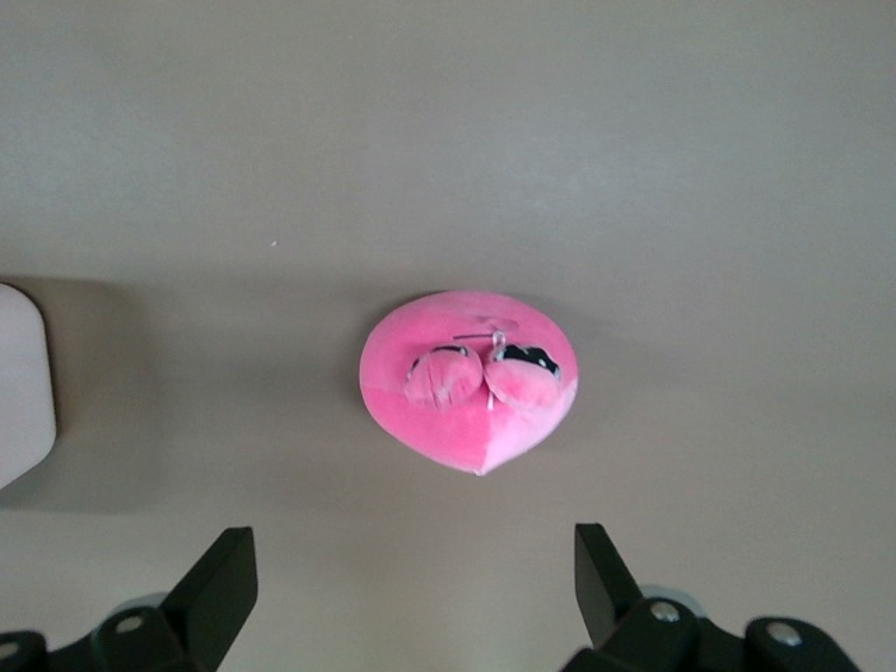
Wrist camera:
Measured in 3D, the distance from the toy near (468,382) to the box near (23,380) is 43 cm.
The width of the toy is 18 cm.
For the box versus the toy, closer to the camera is the toy.
